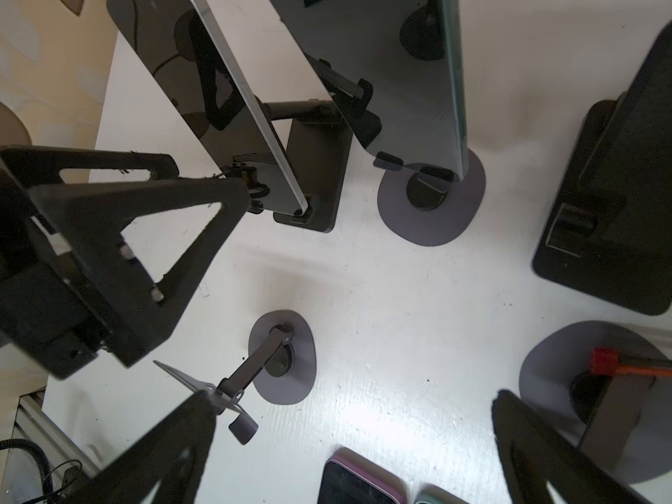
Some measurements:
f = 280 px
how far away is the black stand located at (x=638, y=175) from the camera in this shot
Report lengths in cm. Around 10.7 centimeters
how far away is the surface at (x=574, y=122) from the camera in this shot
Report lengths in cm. Around 18.2 centimeters
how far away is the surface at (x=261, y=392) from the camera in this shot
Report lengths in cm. Around 29.1 centimeters
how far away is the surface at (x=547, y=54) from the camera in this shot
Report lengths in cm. Around 19.3 centimeters
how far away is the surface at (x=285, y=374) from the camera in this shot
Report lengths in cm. Around 27.7 centimeters
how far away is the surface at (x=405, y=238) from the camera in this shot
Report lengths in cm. Around 23.2 centimeters
